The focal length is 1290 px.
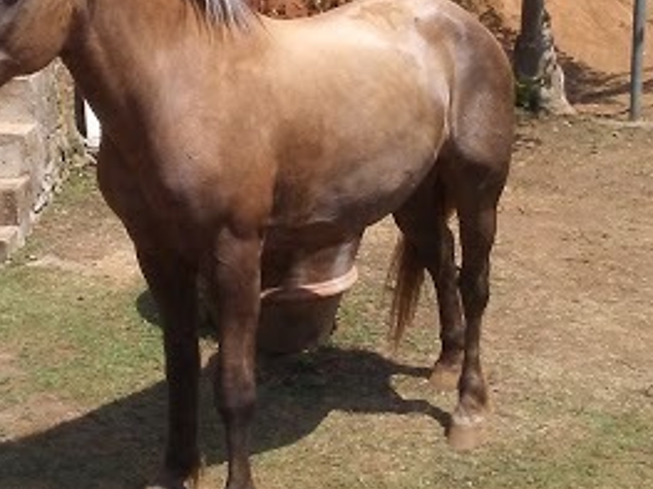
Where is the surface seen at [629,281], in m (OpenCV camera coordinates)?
(1.45, 0.18, 6.32)

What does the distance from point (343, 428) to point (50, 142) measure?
358 cm

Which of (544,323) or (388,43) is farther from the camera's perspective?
(544,323)

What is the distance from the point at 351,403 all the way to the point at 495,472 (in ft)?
2.35

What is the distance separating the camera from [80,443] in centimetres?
433

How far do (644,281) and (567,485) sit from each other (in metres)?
2.39

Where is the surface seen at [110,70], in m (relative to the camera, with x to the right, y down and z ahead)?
(-0.55, -0.44, 3.26)

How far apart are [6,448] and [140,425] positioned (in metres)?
0.47

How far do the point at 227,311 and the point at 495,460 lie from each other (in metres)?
1.29

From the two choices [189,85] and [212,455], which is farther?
[212,455]

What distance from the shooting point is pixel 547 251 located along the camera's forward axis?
22.3 ft

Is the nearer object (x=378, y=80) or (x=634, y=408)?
(x=378, y=80)

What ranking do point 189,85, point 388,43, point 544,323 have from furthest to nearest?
point 544,323
point 388,43
point 189,85

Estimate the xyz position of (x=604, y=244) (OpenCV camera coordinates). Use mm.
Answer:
(1480, -3, 6988)

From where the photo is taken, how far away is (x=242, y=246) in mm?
3418

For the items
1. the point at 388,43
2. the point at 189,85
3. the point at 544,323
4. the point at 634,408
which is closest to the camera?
the point at 189,85

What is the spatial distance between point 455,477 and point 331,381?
902mm

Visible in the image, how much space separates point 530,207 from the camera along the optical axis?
25.5ft

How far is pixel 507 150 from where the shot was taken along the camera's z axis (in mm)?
4407

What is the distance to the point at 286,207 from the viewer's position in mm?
3622

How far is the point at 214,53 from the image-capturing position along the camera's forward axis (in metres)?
3.40

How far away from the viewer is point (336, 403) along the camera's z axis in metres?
4.75

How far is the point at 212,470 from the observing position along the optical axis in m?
4.21
